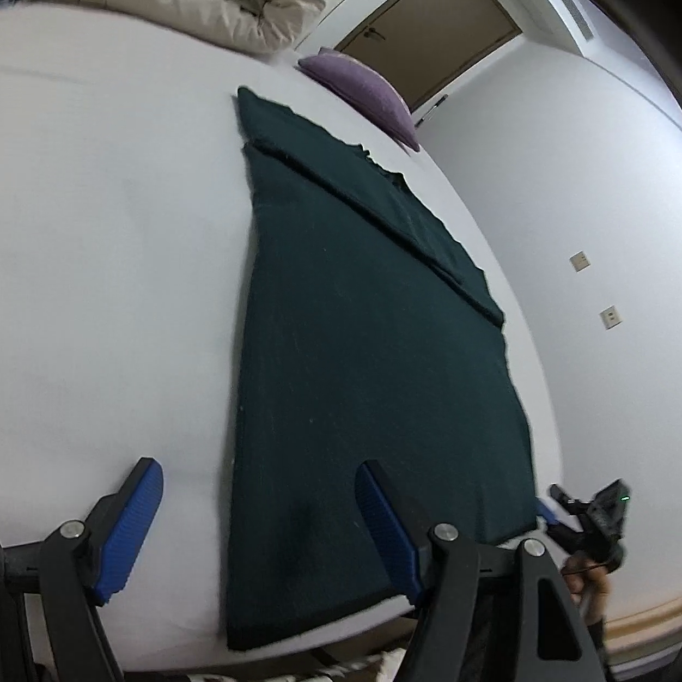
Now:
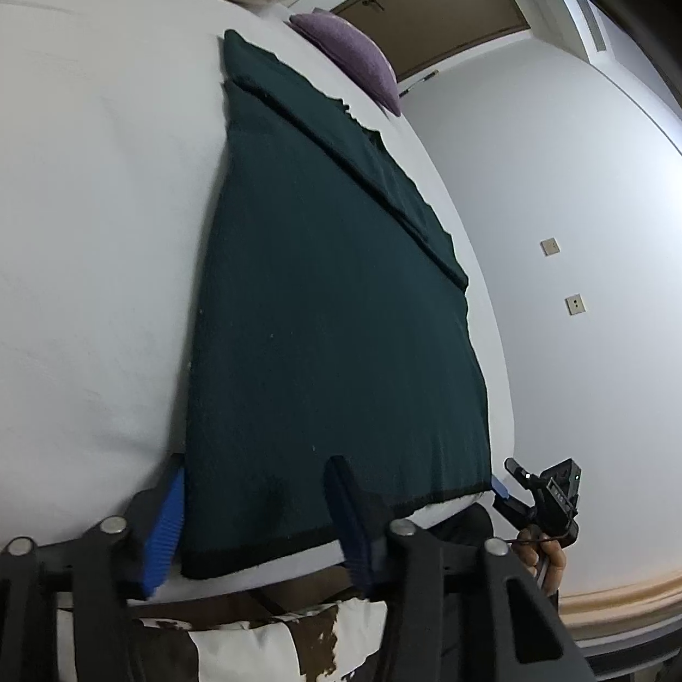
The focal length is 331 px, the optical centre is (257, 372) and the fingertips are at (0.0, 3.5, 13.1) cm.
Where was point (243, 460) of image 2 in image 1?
[285, 540]
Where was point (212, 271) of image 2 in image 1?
[249, 359]
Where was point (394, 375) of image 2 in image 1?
[434, 431]
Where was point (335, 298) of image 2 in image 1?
[373, 363]
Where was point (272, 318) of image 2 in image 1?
[310, 398]
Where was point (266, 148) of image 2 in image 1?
[293, 218]
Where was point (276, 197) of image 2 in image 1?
[307, 267]
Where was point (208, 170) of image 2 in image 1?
[237, 251]
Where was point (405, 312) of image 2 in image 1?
[442, 363]
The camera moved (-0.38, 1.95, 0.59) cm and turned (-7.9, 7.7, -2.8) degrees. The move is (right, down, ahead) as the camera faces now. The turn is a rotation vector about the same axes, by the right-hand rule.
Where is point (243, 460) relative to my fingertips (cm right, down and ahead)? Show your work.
Match in image 1: (285, 540)
Lens distortion: too large to triangulate
Depth by eye ≈ 12.4 cm
Right of the camera = (x - centre x) · depth / focal length = (243 - 257) · 12.4 / 331 = -0.5 cm
Down from the camera = (y - centre y) · depth / focal length = (460 - 372) · 12.4 / 331 = 3.3 cm
From the fingertips = (right, down, depth) - fingertips = (-0.5, 3.3, 12.4) - (0.0, 3.5, 13.1) = (-0.5, -0.2, -0.7) cm
Between the fingers? yes
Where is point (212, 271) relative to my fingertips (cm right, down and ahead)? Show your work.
Match in image 1: (249, 359)
Lens distortion: too large to triangulate
Depth by eye ≈ 14.2 cm
Right of the camera ≈ -2.0 cm
Down from the camera ≈ -4.5 cm
From the fingertips = (right, down, depth) - fingertips = (-2.0, -4.5, 14.2) - (0.0, 3.5, 13.1) = (-2.0, -8.0, 1.1) cm
Between the fingers? no
